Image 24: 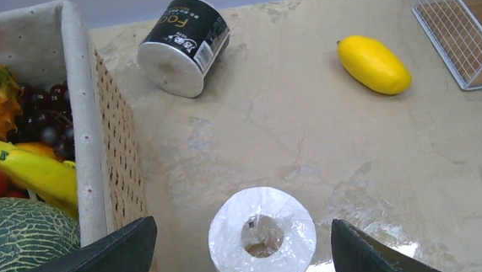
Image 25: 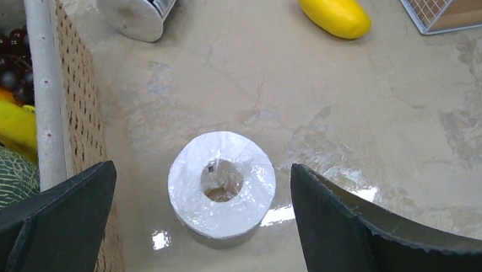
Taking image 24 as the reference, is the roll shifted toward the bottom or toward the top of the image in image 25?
toward the top
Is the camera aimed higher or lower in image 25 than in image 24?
lower
